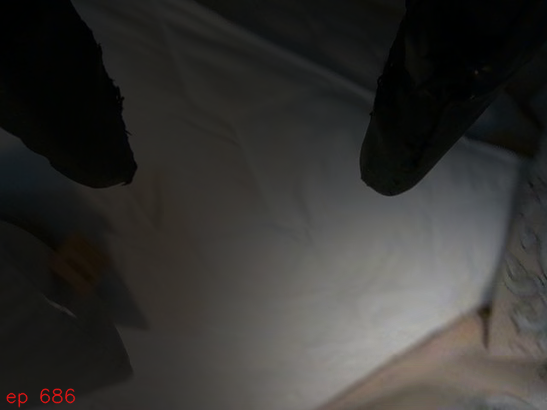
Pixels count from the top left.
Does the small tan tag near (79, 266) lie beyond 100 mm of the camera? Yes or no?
Yes.

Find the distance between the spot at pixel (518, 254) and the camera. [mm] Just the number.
312

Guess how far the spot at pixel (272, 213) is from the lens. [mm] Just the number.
325

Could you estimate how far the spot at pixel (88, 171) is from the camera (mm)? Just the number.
83

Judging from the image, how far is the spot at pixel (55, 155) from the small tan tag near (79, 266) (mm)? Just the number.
247

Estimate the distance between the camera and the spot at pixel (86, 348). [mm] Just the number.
307

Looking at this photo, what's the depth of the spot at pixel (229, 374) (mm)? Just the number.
574

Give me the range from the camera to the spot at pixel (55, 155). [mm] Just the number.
75

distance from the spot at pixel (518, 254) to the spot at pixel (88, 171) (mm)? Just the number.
355

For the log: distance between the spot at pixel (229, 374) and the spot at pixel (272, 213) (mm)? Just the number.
375

